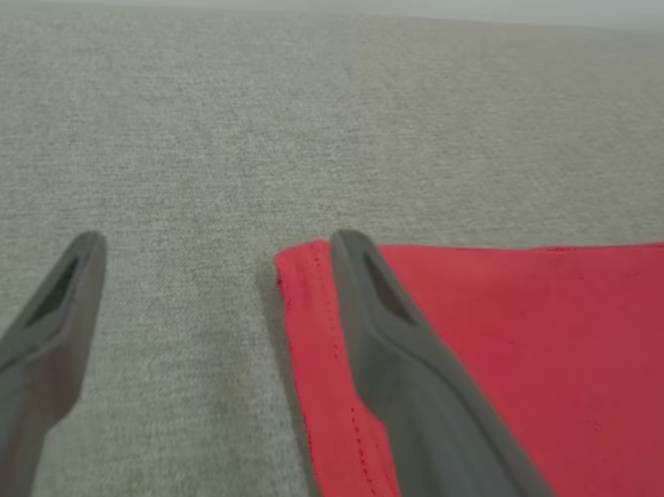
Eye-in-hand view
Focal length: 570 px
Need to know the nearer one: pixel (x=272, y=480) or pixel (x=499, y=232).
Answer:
Pixel (x=272, y=480) is in front.
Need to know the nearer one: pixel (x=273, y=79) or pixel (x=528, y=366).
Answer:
Pixel (x=528, y=366) is in front.
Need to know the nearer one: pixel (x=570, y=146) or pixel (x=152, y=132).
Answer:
Pixel (x=152, y=132) is in front.
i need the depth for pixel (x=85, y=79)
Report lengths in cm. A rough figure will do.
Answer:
19 centimeters or so.
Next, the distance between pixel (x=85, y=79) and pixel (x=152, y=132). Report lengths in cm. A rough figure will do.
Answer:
Looks like 4 centimeters.
